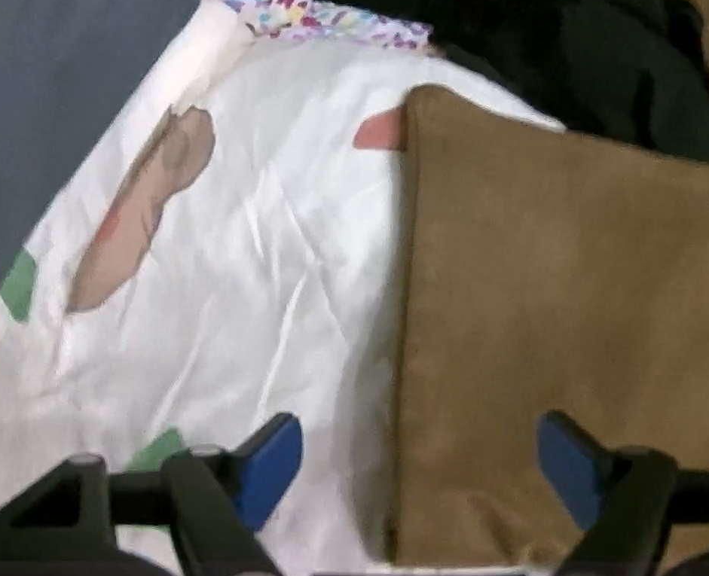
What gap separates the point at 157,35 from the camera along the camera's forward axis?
362 mm

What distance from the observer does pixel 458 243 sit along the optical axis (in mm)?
353

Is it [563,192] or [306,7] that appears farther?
[306,7]

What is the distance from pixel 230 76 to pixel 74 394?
26.2cm

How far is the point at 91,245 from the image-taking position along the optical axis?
36.8 cm

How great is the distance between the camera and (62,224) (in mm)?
368

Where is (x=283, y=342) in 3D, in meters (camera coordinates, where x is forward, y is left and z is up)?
(0.356, 0.046, -0.035)

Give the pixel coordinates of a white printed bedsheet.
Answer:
(243,228)

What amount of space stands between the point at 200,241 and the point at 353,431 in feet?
0.533

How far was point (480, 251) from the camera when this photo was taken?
1.168 ft

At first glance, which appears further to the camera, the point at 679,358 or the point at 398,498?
the point at 679,358

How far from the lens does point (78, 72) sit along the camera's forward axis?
31.6 cm

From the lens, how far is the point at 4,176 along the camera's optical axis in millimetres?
301

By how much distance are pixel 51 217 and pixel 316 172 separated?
20.0 centimetres

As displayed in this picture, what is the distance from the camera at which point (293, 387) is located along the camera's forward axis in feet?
1.125

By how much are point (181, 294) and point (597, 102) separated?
0.376 meters

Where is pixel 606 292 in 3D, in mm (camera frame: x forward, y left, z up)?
(366, -177, -3)

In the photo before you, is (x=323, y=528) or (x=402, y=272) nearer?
(x=323, y=528)
